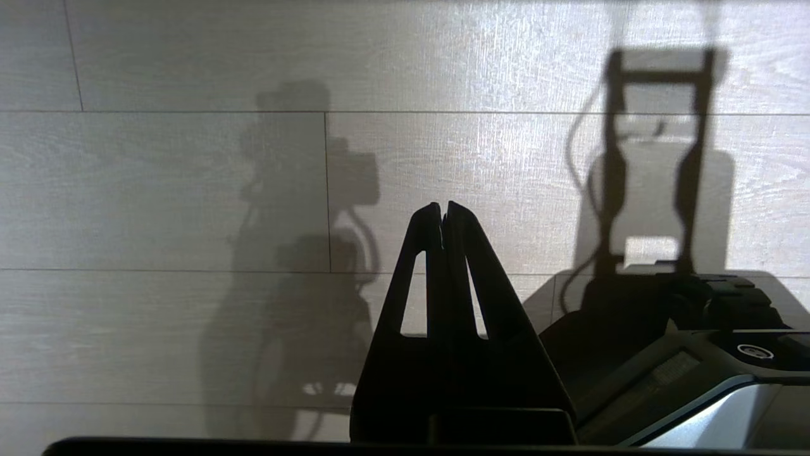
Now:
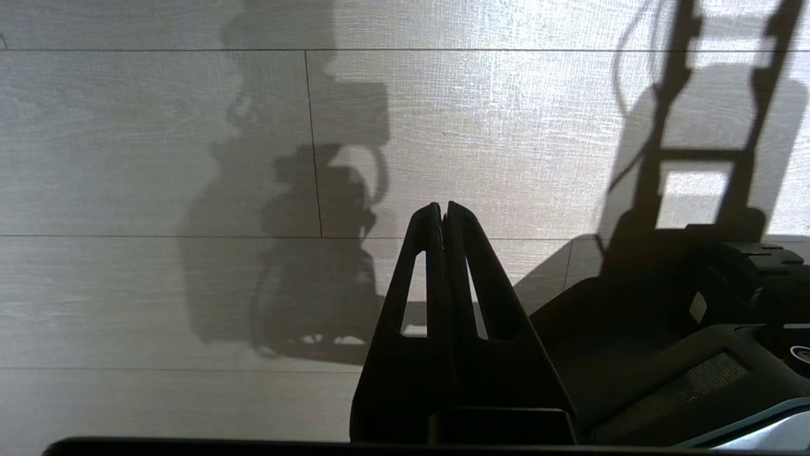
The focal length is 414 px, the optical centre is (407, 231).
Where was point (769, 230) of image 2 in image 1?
[729, 266]
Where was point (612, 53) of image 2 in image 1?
[576, 115]
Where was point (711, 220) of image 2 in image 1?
[676, 256]
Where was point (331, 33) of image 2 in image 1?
[346, 99]
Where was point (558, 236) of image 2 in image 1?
[542, 271]
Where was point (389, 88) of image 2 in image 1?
[393, 142]
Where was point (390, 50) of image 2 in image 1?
[394, 113]
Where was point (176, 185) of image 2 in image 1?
[206, 224]
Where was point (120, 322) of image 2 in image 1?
[138, 355]
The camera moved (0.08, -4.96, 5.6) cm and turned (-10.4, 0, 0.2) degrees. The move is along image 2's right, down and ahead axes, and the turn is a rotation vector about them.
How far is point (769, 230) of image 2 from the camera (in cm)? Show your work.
Match in image 1: (729, 266)
Lens distortion: small
Without the rotation = (729, 266) rotated by (10.4, 0, -0.2) degrees = (729, 190)
Parallax in x = 729 - 769 = -40 px
Pixels from centre = 729 - 407 = 322 px
Depth = (focal length × move right - pixels from centre × move ahead) / parallax = (414 × 0.08 - 322 × 5.6) / (-40) = (33.12 - 1803.2) / (-40) = -1770.08 / (-40) = 44.3 cm
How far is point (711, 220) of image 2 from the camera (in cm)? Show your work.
Match in image 1: (676, 256)
Lens distortion: small
Without the rotation = (676, 256) rotated by (10.4, 0, -0.2) degrees = (678, 180)
Parallax in y = 180 - 220 = -40 px
Pixels from centre = 180 - 231 = -51 px
Depth = (focal length × move down - pixels from centre × move ahead) / parallax = (414 × (-4.96) - (-51) × 5.6) / (-40) = (-2053.44 - (-285.6)) / (-40) = -1767.84 / (-40) = 44.2 cm
